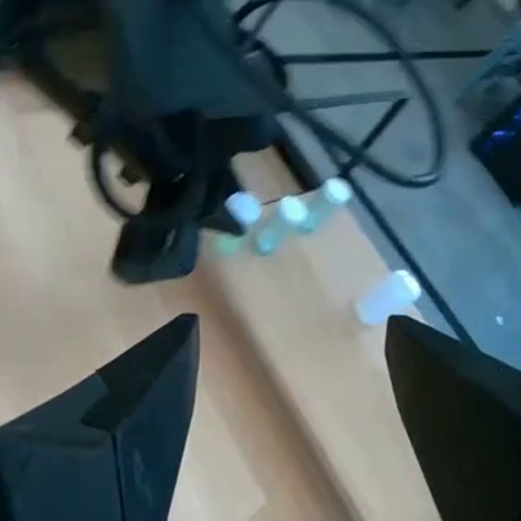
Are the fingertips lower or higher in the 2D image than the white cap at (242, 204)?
Lower.

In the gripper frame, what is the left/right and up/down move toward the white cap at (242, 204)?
Left: 1.5 centimeters, down: 3.2 centimeters.

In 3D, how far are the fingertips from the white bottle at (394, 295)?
About 33.4 centimeters.

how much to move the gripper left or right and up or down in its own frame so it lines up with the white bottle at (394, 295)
Right: 12.0 centimeters, down: 12.3 centimeters.

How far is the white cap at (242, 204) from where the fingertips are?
About 25.8 centimeters.

